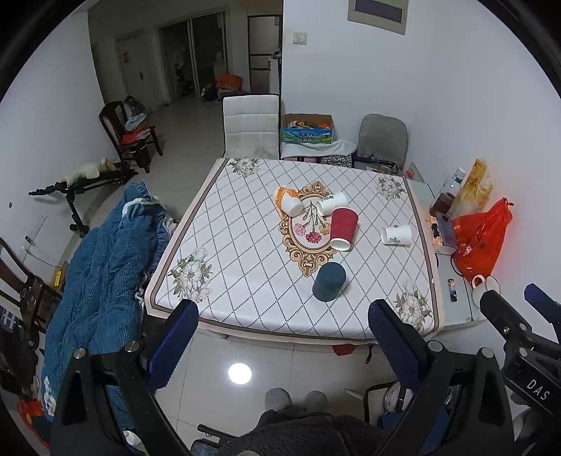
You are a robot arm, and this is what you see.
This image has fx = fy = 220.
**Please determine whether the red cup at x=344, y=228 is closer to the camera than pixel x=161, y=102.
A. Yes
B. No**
A

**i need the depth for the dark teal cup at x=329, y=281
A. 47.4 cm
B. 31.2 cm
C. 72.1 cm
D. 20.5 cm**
A

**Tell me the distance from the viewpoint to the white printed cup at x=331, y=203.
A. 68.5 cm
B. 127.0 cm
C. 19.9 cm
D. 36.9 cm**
A

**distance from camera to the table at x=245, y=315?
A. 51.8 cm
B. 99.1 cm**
A

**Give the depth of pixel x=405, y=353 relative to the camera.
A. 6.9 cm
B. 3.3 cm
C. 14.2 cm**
A

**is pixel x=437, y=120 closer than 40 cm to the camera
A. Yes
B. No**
B

